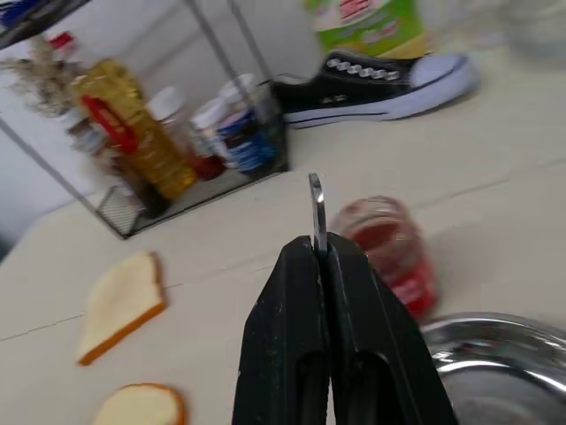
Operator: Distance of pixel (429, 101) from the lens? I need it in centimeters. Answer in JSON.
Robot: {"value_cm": 40.4}
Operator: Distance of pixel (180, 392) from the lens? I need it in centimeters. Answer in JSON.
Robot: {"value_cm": 30.2}
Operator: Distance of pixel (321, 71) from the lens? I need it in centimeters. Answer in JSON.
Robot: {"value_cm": 48.2}
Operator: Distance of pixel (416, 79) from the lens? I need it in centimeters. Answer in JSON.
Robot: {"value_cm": 41.1}
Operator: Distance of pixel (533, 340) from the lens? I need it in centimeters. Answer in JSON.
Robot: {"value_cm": 18.8}
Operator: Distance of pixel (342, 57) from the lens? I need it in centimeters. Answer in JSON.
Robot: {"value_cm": 46.0}
